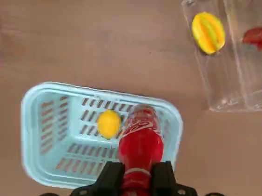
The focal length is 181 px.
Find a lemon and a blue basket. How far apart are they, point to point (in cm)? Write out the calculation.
Lemon: at (109, 123), depth ≈ 49.5 cm
Blue basket: at (37, 139), depth ≈ 39.0 cm
Difference across the image ≈ 13.6 cm
Depth difference = 49.5 - 39.0 = 10.5 cm
Total distance = √(difference across the image² + depth difference²) = √(13.6² + 10.5²) = 17.2 cm
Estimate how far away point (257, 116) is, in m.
0.567
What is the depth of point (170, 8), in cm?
46.8
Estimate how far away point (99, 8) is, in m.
0.461
